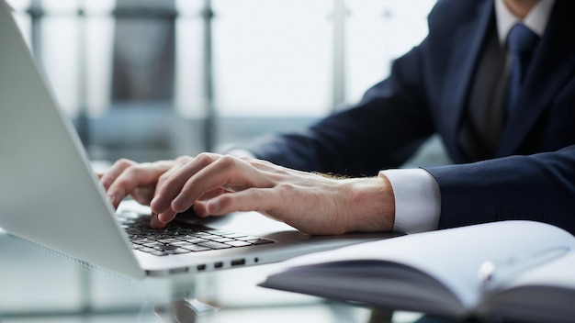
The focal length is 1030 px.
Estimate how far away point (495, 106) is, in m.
1.423
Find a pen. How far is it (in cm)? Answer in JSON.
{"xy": [516, 264], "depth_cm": 73.3}
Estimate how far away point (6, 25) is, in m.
0.776
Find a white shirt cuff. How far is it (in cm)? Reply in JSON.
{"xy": [414, 200], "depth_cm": 96.5}
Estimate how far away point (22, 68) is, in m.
0.773
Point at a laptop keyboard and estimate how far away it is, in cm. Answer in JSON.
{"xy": [180, 237], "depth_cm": 92.7}
